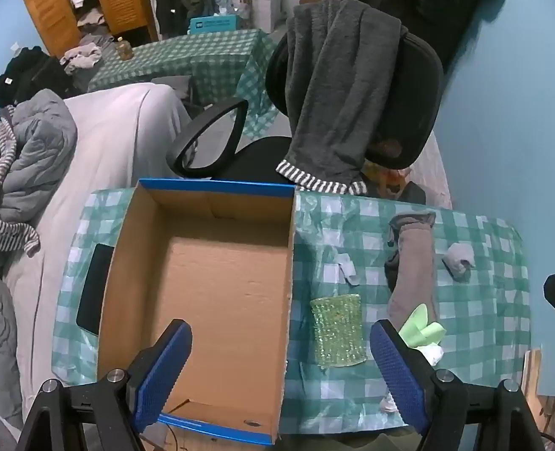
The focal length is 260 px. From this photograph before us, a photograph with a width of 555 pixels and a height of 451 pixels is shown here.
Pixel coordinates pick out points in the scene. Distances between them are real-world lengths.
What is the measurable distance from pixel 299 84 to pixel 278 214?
1.370 ft

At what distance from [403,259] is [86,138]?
1.22 metres

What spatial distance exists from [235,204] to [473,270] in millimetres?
451

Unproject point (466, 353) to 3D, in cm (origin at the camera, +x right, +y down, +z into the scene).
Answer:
(33.5, 21.6, 32.3)

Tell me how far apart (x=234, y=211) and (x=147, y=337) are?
0.24m

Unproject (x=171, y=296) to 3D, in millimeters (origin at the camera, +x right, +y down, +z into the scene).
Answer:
(-167, 107, 370)

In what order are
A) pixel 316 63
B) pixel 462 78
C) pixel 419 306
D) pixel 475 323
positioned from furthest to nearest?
pixel 462 78 > pixel 316 63 > pixel 475 323 > pixel 419 306

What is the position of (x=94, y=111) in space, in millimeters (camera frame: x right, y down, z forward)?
(-876, -579, 936)

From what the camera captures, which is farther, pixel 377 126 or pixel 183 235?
pixel 377 126

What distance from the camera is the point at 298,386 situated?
317mm

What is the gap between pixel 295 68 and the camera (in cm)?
56.6

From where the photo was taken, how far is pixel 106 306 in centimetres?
27.0

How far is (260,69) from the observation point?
4.324 feet

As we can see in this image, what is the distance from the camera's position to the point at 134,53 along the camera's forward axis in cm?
135.4

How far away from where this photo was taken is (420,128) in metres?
0.50

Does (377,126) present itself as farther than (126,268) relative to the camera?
Yes

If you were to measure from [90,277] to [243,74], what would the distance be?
133.0cm

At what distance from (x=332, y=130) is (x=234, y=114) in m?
1.03

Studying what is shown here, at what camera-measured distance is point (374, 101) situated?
1.775 ft

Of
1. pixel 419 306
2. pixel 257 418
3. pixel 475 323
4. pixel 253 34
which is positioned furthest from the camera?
pixel 253 34

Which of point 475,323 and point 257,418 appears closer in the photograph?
point 257,418

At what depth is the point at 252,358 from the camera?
33.3 centimetres

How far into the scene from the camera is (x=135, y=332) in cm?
33.3
